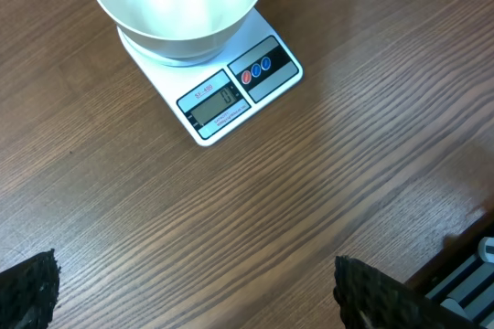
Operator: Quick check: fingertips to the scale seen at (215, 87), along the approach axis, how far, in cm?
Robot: 26.8 cm.
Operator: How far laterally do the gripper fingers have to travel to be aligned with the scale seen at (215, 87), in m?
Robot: Right by 0.014 m.
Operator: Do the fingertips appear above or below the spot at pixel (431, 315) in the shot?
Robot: Above.
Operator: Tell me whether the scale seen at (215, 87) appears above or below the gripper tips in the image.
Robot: Above.
